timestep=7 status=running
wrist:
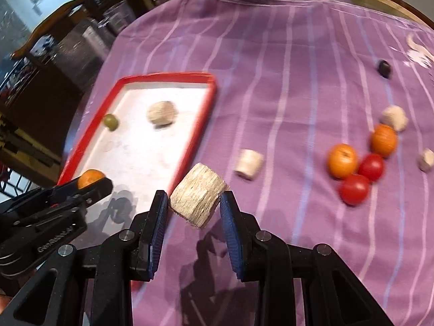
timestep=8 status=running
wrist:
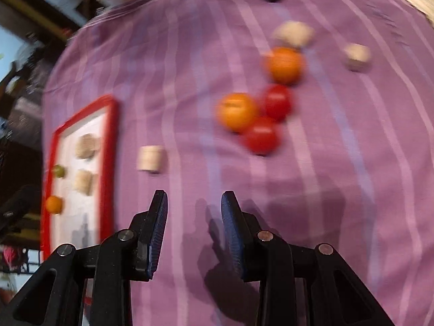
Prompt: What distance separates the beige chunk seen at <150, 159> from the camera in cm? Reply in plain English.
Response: The camera depth at the beige chunk seen at <150, 159> is 20.9cm.

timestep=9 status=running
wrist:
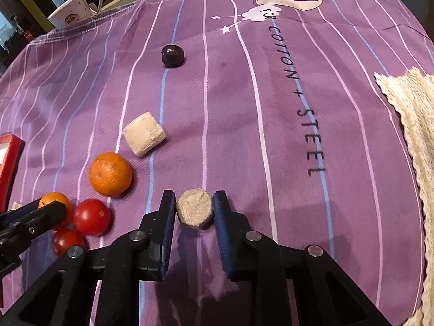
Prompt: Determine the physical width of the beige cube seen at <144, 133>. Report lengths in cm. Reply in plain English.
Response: The real-world width of the beige cube seen at <144, 133> is close to 3.0cm.

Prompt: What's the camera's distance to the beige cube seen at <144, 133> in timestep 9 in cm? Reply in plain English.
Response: The beige cube seen at <144, 133> in timestep 9 lies at roughly 15.9cm from the camera.

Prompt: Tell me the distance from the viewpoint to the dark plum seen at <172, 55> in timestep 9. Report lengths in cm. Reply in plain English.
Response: From where the picture was taken, the dark plum seen at <172, 55> in timestep 9 is about 20.9cm away.

